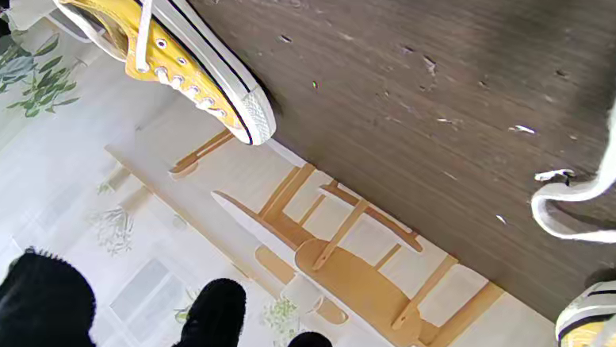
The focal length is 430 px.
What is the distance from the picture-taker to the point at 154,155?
2.049 ft

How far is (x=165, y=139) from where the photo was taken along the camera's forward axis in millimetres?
633

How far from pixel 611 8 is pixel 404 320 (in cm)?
37.5

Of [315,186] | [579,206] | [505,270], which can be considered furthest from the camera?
[315,186]

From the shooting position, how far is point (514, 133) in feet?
0.673

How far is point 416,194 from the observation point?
375 millimetres

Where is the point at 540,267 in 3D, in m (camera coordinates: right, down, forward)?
(0.164, 0.067, 0.322)

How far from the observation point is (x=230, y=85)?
0.385 m

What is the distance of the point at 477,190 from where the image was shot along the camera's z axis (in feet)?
0.939

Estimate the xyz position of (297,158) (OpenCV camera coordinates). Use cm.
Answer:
(-1.5, -1.8, 56.9)

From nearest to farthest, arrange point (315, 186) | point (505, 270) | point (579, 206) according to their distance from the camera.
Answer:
point (579, 206) < point (505, 270) < point (315, 186)

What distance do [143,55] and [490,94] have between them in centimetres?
27.1

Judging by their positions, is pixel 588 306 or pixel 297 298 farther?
pixel 297 298

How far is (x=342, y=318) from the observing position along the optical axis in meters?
0.462

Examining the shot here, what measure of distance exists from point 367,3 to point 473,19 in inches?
1.99

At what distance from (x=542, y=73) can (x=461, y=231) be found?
0.769 feet

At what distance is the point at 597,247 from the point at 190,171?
0.477 meters

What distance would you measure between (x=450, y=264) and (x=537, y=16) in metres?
0.355

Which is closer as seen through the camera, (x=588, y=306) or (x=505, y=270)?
(x=588, y=306)

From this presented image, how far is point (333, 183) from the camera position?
536mm

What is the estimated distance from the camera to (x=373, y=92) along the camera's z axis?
0.874 ft

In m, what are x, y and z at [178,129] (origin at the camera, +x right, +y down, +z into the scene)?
(-0.194, -0.066, 0.636)

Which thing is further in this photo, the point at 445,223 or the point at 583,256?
the point at 445,223
